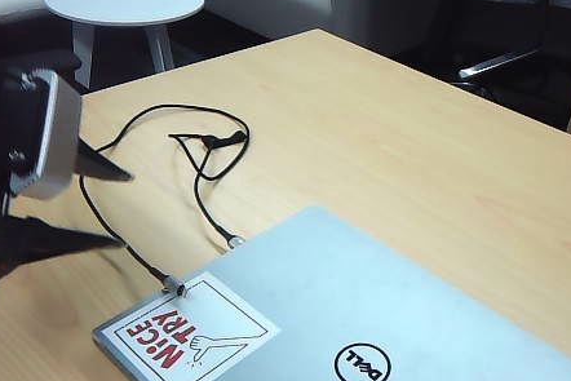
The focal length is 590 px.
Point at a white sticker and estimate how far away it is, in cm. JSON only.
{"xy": [185, 340], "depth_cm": 42.1}
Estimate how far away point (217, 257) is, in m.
0.493
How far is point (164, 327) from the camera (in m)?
0.428
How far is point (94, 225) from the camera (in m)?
0.543
